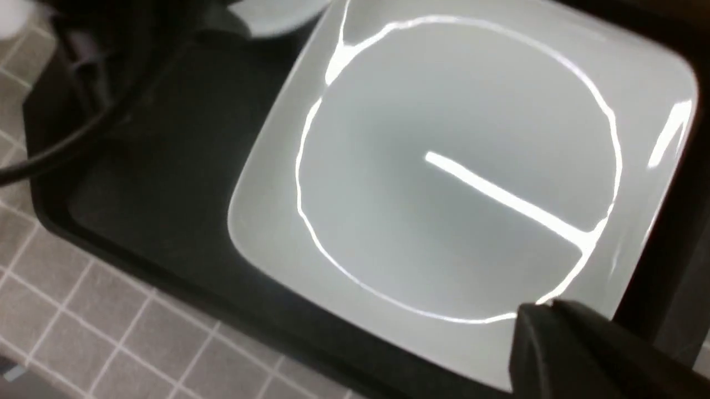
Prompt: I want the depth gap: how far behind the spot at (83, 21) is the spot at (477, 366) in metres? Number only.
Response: 0.115

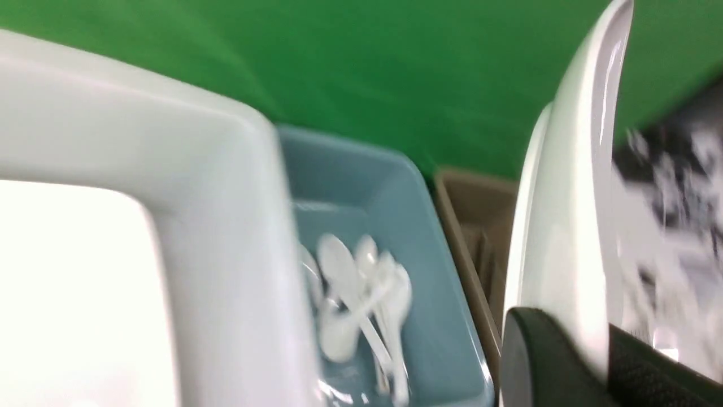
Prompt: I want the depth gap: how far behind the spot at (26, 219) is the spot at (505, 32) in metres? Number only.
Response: 0.092

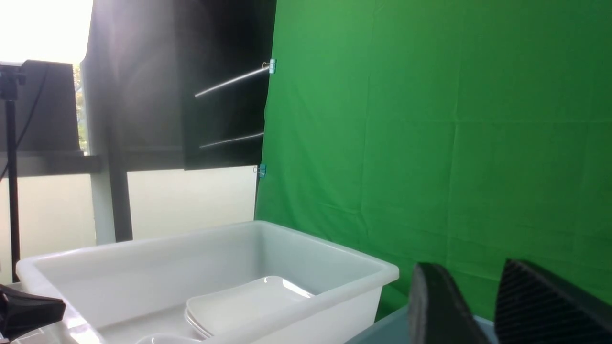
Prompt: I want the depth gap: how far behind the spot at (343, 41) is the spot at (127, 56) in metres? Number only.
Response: 0.274

